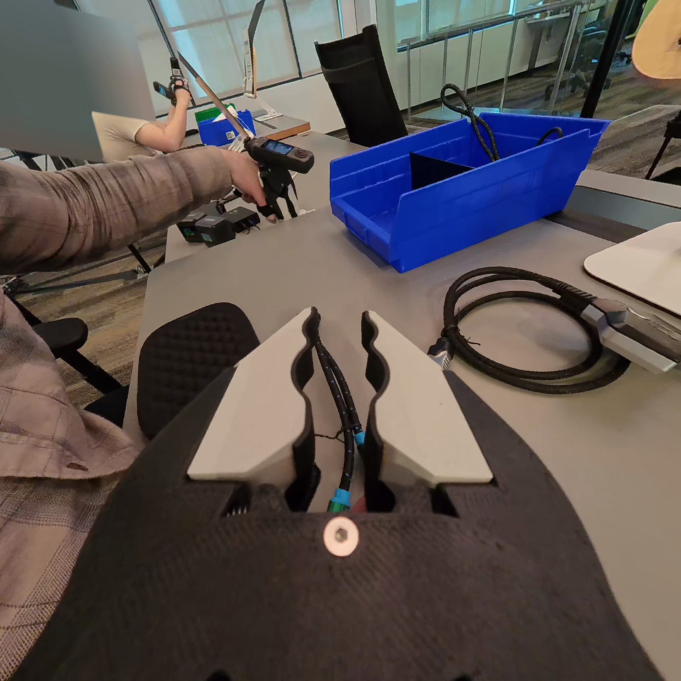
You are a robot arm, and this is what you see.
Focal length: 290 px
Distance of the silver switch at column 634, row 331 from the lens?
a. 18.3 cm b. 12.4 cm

a. 18.3 cm

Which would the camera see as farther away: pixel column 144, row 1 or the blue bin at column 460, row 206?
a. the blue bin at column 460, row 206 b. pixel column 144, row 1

b. pixel column 144, row 1

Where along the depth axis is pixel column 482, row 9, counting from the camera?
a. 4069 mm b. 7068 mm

a. 4069 mm

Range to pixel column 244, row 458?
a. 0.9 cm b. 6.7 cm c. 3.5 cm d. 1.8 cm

b. 6.7 cm

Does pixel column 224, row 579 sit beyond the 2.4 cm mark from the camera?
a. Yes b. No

a. Yes

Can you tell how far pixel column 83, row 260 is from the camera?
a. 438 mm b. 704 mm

a. 438 mm

